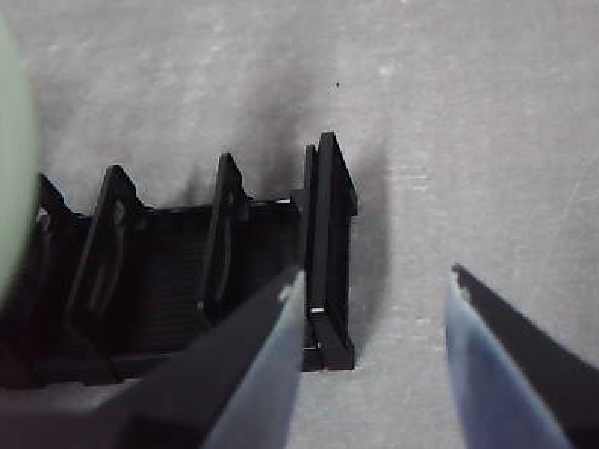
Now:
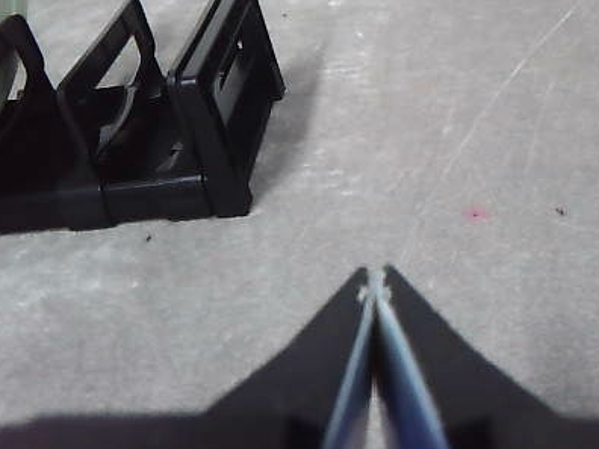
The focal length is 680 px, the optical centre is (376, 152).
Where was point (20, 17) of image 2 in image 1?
[116, 167]
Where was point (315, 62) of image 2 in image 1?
[380, 163]
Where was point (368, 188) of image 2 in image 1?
hidden
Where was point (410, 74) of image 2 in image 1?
[475, 192]
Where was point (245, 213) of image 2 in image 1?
[352, 367]
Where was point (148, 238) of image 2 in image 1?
hidden
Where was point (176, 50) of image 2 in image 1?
[238, 128]
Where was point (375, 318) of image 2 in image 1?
on the gripper
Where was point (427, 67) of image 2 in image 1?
[489, 182]
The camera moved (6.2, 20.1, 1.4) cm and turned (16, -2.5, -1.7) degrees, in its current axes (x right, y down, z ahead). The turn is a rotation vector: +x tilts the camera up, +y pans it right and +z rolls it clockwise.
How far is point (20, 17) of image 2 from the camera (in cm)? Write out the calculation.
In image 1: (116, 167)
Lens distortion: small
Without the rotation = (116, 167) rotated by (-16, 2.5, 1.7) degrees = (136, 354)
Shift in y = 354 - 17 = 337 px
Pixels from centre = 354 - 152 = 202 px
Depth = (focal length · move down - pixels from centre · move ahead) / shift = (680 · 20.1 - 202 · 1.4) / 337 = (13668 - 282.8) / 337 = 13385.2 / 337 = 39.7 cm
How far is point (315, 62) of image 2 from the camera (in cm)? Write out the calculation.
In image 1: (380, 163)
Lens distortion: small
Without the rotation = (380, 163) rotated by (-16, 2.5, 1.7) degrees = (407, 360)
Shift in y = 360 - 62 = 298 px
Pixels from centre = 360 - 152 = 208 px
Depth = (focal length · move down - pixels from centre · move ahead) / shift = (680 · 20.1 - 208 · 1.4) / 298 = (13668 - 291.2) / 298 = 13376.8 / 298 = 44.9 cm
